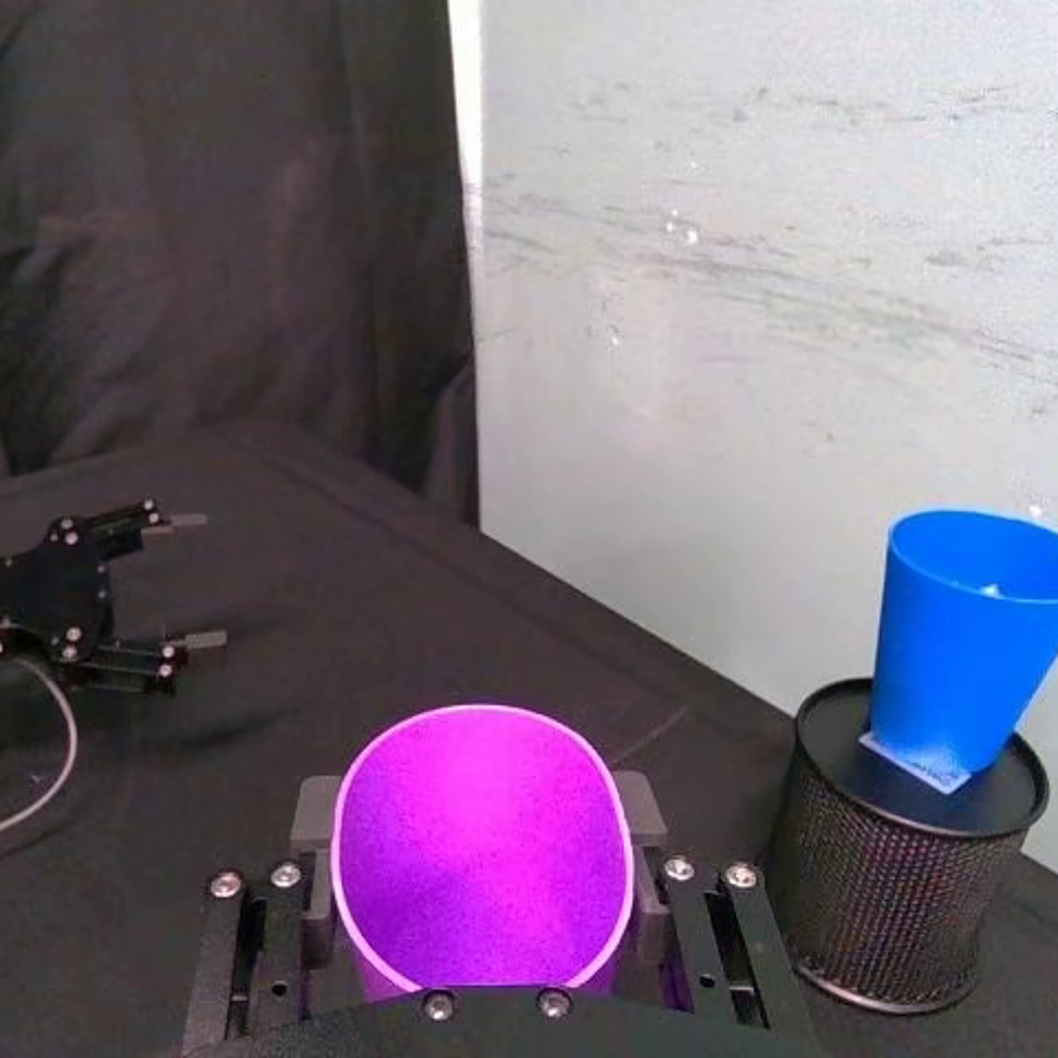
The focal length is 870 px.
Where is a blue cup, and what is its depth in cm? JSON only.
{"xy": [981, 640], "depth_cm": 27.7}
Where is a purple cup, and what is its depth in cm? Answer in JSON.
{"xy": [483, 849], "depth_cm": 16.8}
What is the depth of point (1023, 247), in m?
0.546
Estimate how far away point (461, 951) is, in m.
0.172
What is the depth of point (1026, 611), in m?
0.267
